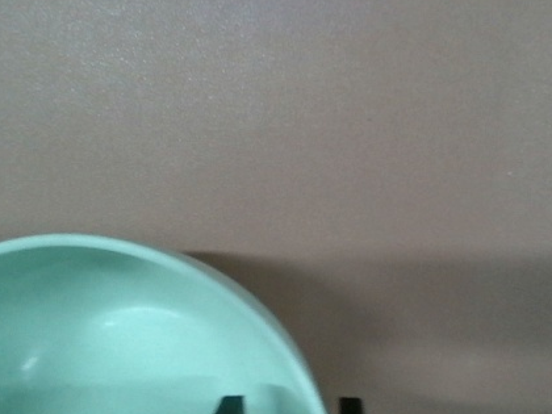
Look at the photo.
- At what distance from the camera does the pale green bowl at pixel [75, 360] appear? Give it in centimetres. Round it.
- 17 centimetres
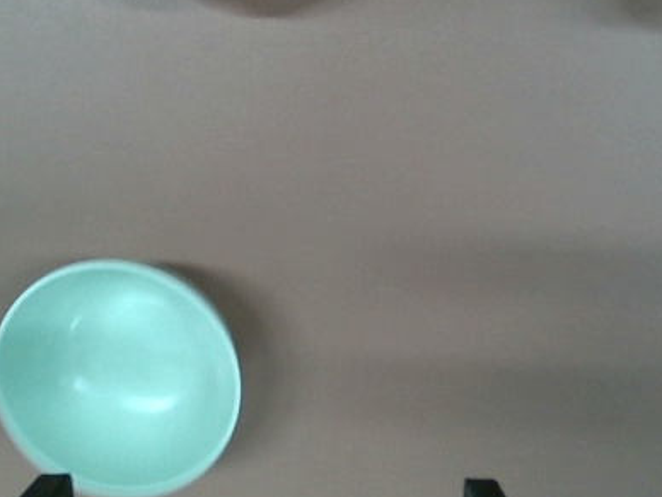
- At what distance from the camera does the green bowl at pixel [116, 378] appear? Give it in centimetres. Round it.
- 40 centimetres
